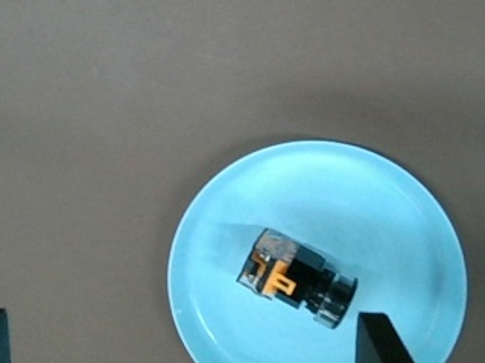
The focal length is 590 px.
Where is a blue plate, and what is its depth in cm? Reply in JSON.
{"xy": [338, 198], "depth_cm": 37.7}
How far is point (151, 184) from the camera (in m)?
0.398
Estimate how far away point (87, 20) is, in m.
0.395
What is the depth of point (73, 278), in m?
0.411
